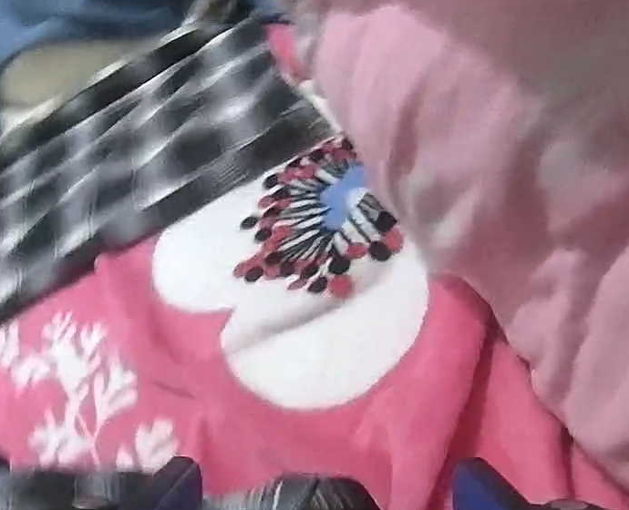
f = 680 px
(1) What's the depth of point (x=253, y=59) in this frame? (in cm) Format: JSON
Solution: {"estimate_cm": 42.2}
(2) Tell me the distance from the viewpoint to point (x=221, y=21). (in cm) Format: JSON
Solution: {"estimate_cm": 49.6}
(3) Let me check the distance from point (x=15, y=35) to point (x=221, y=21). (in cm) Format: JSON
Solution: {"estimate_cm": 17.4}
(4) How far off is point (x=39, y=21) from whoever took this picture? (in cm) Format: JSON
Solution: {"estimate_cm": 49.5}
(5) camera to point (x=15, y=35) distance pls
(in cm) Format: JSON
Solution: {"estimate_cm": 50.5}
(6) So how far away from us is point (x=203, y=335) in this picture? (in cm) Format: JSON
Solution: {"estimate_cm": 26.3}
